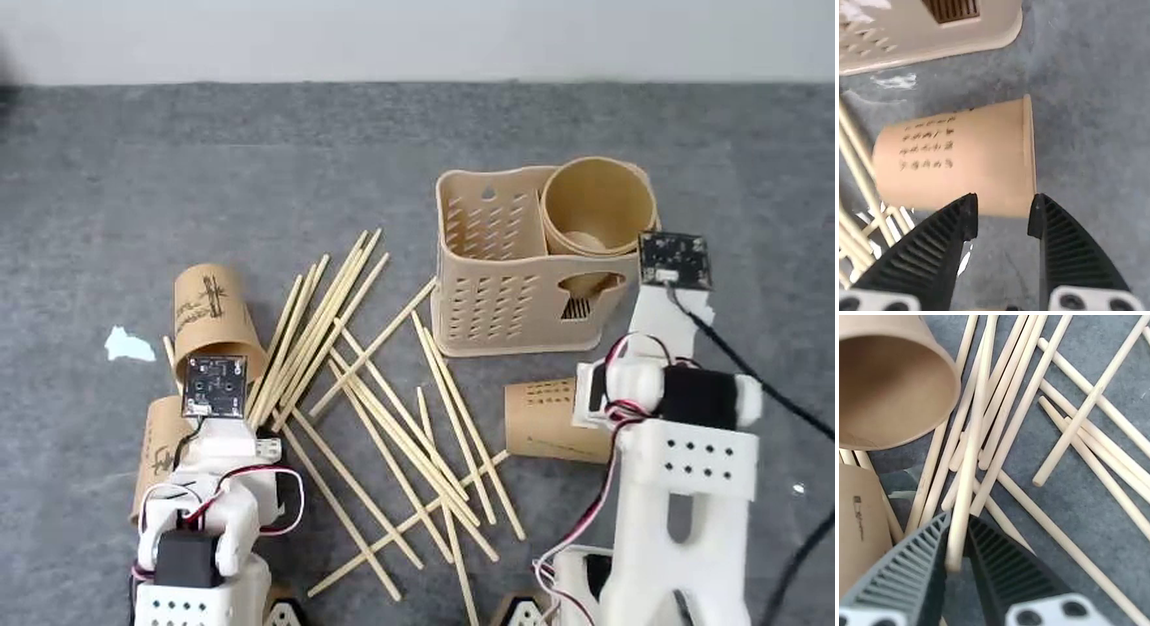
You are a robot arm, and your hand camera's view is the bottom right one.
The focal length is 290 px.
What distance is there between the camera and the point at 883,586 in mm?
78

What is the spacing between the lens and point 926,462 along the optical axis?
0.152 m

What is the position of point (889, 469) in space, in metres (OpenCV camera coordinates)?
(-0.058, -0.001, 0.157)

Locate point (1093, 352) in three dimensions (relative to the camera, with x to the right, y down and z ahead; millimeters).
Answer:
(62, -74, 189)

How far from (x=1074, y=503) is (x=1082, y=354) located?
9.5cm

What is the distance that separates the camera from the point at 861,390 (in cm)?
16.1

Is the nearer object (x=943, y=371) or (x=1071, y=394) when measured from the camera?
(x=943, y=371)

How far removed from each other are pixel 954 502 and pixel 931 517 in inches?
0.53

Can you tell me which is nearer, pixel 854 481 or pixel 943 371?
pixel 854 481

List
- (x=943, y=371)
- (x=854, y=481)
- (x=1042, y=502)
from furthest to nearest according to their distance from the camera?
1. (x=1042, y=502)
2. (x=943, y=371)
3. (x=854, y=481)

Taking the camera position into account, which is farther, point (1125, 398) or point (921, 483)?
point (1125, 398)

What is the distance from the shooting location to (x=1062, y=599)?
0.071 metres

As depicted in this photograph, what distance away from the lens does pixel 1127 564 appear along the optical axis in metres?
0.154

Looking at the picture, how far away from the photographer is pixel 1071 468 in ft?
0.546

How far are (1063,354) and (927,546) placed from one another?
149 mm

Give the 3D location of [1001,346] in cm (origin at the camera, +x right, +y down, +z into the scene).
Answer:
(0.5, -7.7, 18.4)

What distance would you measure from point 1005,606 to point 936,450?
0.323ft

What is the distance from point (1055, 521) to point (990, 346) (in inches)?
4.19

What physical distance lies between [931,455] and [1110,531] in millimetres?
103

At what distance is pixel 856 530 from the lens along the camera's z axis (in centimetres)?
9.6

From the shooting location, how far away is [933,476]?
15.4 cm

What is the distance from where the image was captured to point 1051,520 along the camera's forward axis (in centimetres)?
15.0

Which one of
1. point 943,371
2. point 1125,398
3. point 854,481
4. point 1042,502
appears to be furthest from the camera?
point 1125,398
